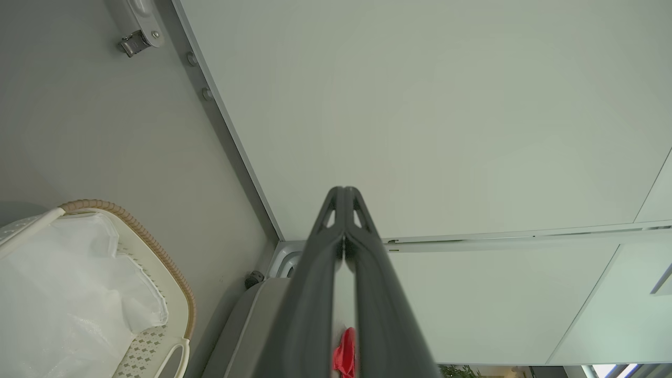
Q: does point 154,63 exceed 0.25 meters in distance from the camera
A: yes
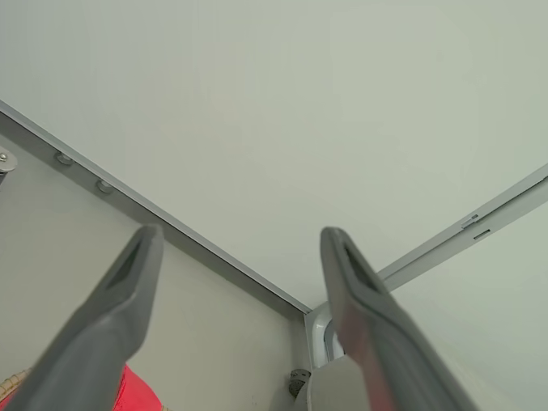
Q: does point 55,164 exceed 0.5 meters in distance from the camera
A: yes
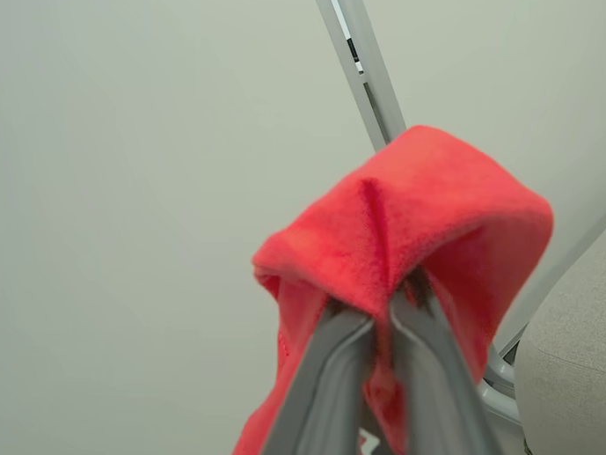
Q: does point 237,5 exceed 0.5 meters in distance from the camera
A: yes
